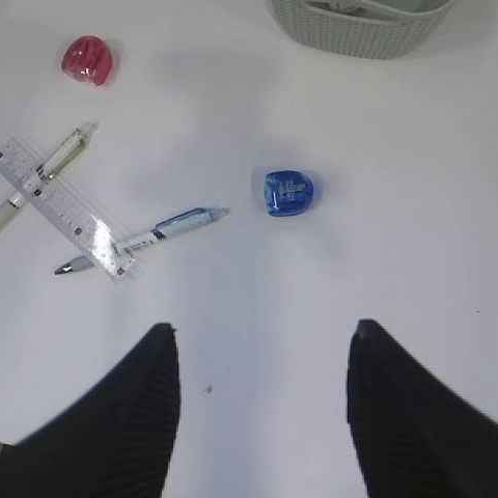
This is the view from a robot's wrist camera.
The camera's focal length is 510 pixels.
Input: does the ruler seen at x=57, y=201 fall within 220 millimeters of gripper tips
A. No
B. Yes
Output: A
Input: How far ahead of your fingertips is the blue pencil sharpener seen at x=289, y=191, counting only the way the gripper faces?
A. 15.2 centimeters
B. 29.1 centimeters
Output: B
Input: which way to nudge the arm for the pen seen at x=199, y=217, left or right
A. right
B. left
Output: B
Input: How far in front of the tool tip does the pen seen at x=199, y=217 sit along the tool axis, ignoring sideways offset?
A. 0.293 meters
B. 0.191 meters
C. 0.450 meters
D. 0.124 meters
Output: A
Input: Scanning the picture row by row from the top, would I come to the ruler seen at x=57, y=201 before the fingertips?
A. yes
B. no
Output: A
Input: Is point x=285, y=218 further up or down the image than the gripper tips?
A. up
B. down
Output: A
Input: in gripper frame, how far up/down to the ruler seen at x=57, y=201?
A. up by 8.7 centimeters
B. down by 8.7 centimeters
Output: B
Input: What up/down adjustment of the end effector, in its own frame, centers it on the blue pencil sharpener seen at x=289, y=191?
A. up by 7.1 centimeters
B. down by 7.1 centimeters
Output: B
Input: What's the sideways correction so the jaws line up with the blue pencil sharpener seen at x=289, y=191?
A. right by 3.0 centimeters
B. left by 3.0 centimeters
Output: A
